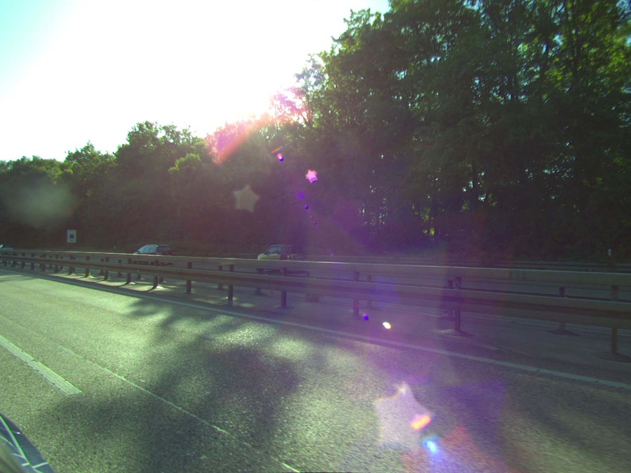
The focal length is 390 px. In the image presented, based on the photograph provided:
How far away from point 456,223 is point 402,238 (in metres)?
3.52

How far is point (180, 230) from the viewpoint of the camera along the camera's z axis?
42.8m

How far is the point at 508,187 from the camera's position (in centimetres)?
2059

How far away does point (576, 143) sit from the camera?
18144 millimetres

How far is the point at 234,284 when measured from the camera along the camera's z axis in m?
9.44

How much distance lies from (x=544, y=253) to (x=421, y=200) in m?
10.3

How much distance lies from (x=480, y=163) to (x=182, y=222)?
106 feet

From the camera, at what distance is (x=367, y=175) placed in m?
25.7

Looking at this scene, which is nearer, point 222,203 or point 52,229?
point 222,203

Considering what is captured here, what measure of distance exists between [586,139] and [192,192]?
1184 inches

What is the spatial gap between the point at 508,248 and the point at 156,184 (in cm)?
4323

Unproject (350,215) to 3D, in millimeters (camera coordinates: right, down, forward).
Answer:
(2524, -1517, 28685)

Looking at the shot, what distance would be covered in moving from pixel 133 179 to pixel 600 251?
57.7m

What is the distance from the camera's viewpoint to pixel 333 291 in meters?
7.53

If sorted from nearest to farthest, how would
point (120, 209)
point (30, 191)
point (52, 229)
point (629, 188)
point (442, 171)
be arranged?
1. point (629, 188)
2. point (442, 171)
3. point (120, 209)
4. point (52, 229)
5. point (30, 191)

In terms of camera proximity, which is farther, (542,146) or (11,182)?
(11,182)

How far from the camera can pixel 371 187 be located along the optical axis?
83.5 ft

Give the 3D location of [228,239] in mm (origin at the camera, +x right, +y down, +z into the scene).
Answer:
(-8351, 308, 37785)

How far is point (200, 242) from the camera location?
41839 millimetres

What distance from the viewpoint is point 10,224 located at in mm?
71841

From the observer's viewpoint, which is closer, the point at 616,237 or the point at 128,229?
the point at 616,237

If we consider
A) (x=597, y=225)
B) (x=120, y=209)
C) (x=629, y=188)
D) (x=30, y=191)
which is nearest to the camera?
(x=629, y=188)

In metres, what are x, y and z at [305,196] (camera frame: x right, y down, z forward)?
(-0.66, -2.62, 26.62)
